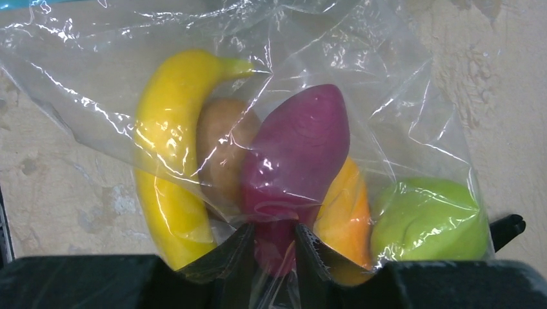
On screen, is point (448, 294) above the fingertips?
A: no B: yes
A
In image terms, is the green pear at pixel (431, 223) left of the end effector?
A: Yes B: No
B
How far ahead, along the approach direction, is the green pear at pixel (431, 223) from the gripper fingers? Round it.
0.01 m
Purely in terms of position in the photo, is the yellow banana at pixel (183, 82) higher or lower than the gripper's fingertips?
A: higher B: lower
A
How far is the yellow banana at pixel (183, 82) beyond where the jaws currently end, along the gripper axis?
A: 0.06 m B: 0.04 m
A
